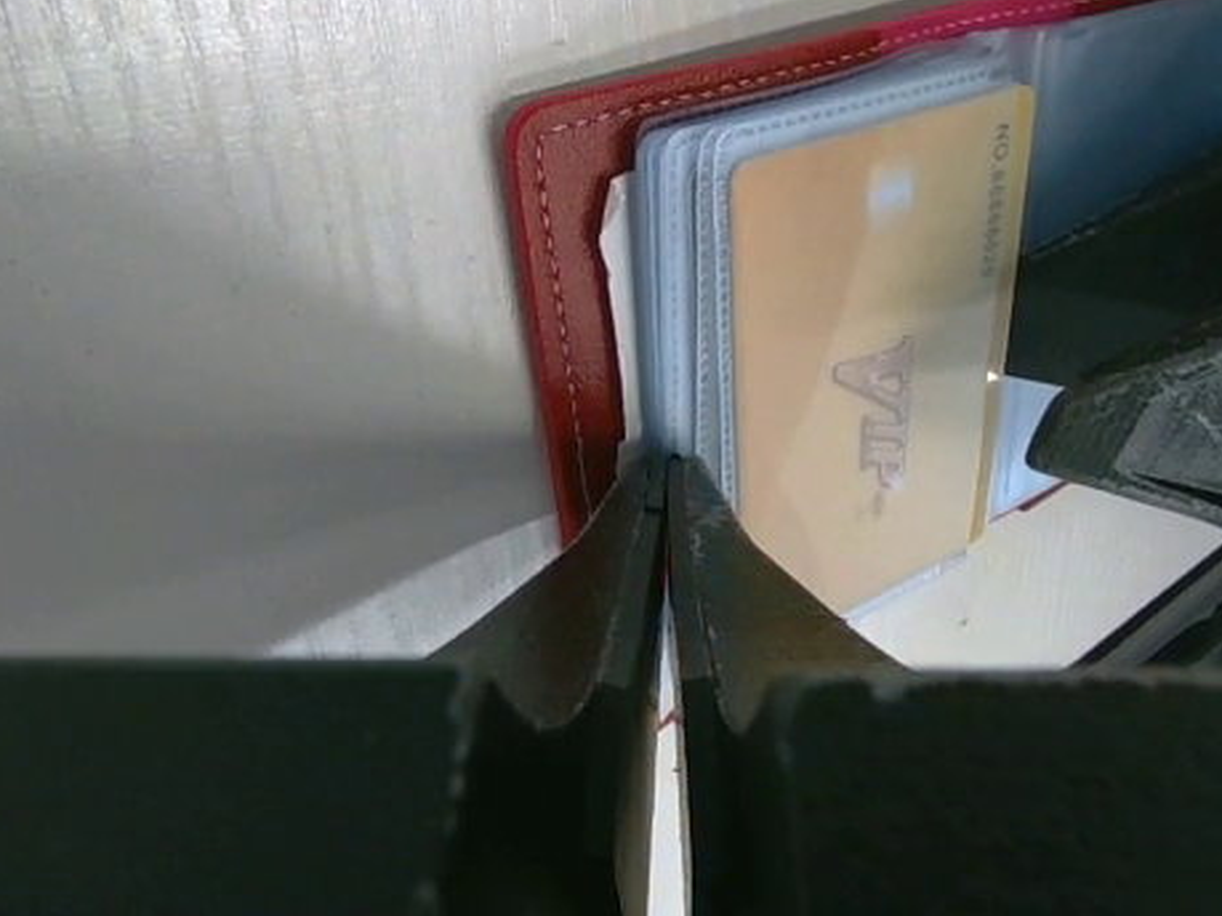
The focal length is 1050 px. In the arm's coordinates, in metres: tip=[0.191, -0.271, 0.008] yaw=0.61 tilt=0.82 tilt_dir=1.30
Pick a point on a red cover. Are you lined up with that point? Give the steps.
Red cover: pixel (571, 139)
Going straight down, the gripper lands at: (647, 468)
Offset right in the image ~ -0.013 m
Offset up in the image ~ 0.049 m
Image right, in the arm's axes = (cos(yaw), sin(yaw)) = (cos(0.61), sin(0.61)) = (0.820, 0.573)
Image up, in the arm's axes = (-sin(yaw), cos(yaw)) = (-0.573, 0.820)
Move = offset right * image right + offset up * image up = -0.013 * (0.820, 0.573) + 0.049 * (-0.573, 0.820) = (-0.039, 0.033) m
Target = tip + move = (0.191, -0.271) + (-0.039, 0.033) = (0.152, -0.238) m
Length of the move = sqrt((-0.039)**2 + 0.033**2) = 0.051 m
Lined up (within 0.02 m)? 0.051 >= 0.02, so no
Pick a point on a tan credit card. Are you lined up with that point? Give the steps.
Tan credit card: pixel (877, 232)
Going straight down, the gripper lands at: (647, 468)
Offset right in the image ~ 0.031 m
Offset up in the image ~ 0.033 m
Image right, in the arm's axes = (cos(yaw), sin(yaw)) = (cos(0.61), sin(0.61)) = (0.820, 0.573)
Image up, in the arm's axes = (-sin(yaw), cos(yaw)) = (-0.573, 0.820)
Move = offset right * image right + offset up * image up = 0.031 * (0.820, 0.573) + 0.033 * (-0.573, 0.820) = (0.007, 0.045) m
Target = tip + move = (0.191, -0.271) + (0.007, 0.045) = (0.198, -0.226) m
Length of the move = sqrt(0.007**2 + 0.045**2) = 0.046 m
Lined up (within 0.02 m)? 0.046 >= 0.02, so no
